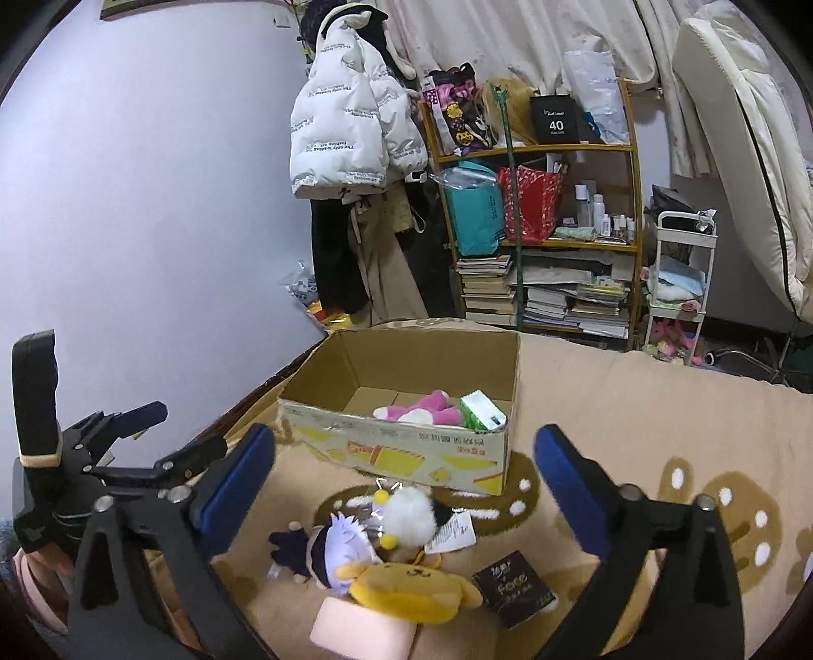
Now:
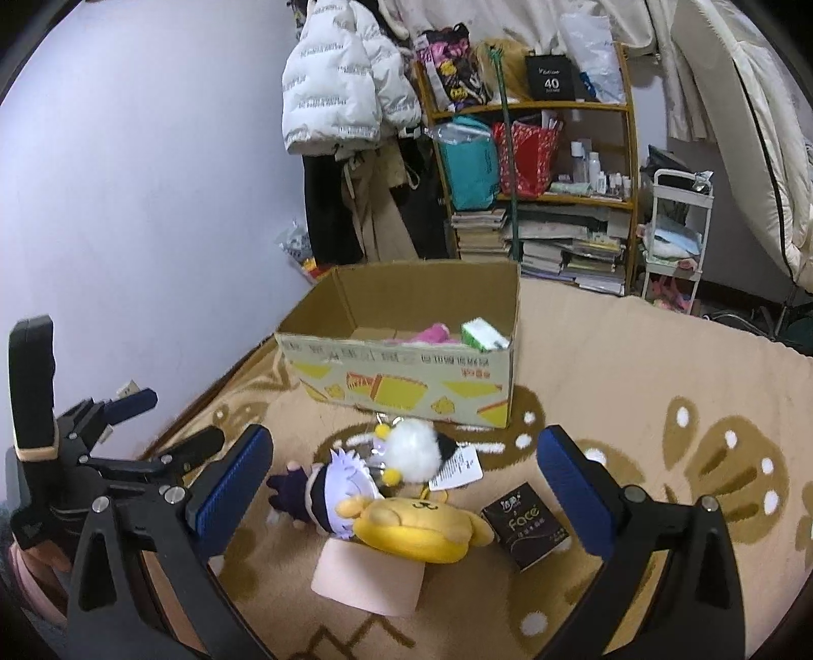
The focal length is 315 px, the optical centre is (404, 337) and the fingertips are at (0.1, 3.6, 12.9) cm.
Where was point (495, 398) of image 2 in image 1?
[490, 471]
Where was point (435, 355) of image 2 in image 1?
[432, 433]
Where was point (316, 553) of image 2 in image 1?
[315, 607]
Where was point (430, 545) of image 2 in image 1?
[421, 607]
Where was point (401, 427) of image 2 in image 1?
[399, 496]
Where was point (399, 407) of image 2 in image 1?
[398, 473]
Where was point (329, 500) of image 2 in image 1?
[328, 560]
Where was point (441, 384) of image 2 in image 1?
[438, 457]
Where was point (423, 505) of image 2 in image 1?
[416, 572]
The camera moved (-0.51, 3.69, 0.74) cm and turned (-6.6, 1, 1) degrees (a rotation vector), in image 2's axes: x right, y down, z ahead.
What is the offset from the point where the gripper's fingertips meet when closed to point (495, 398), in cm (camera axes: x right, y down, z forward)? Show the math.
Same point in image 1: (490, 471)
Lens distortion: too large to triangulate
Depth ≈ 27.2 cm
Right of the camera ≈ 8.1 cm
Down from the camera ≈ 5.5 cm
Offset = (right, down, depth) − fingertips = (8.1, 5.5, 27.2) − (0.1, 3.6, 12.9) = (8.0, 1.9, 14.3) cm
Between the fingers? no
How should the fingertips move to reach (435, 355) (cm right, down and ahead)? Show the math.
Same point in image 1: (432, 433)
Lens distortion: too large to triangulate
Depth ≈ 25.6 cm
Right of the camera = (x − centre x) × depth / focal length = (435 − 404) × 25.6 / 315 = 2.5 cm
Down from the camera = (y − centre y) × depth / focal length = (355 − 337) × 25.6 / 315 = 1.5 cm
Offset = (right, down, depth) − fingertips = (2.5, 1.5, 25.6) − (0.1, 3.6, 12.9) = (2.4, -2.1, 12.7) cm
Between the fingers? no
